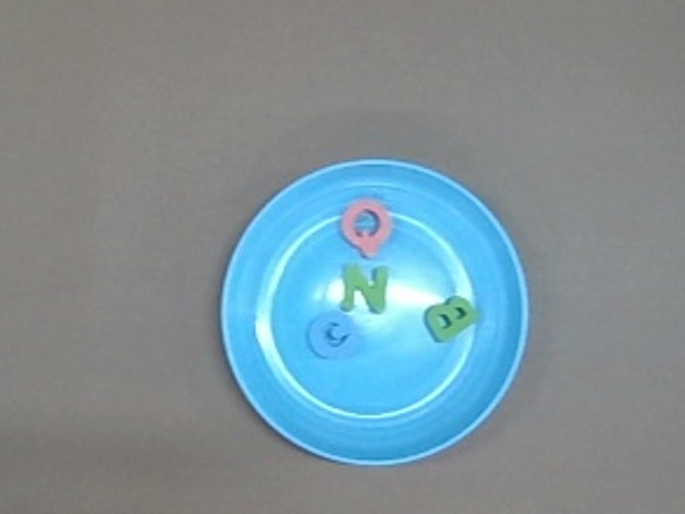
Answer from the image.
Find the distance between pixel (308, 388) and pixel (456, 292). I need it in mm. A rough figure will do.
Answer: Close to 117 millimeters.
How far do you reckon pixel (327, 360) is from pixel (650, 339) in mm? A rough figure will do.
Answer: 219 millimeters
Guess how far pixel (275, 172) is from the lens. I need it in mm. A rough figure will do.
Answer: Roughly 620 millimeters from the viewpoint.
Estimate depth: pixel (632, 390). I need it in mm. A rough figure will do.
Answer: About 622 millimeters.
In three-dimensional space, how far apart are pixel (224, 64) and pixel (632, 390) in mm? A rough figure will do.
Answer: It comes to 352 millimeters.
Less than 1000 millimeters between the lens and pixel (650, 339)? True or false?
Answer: true
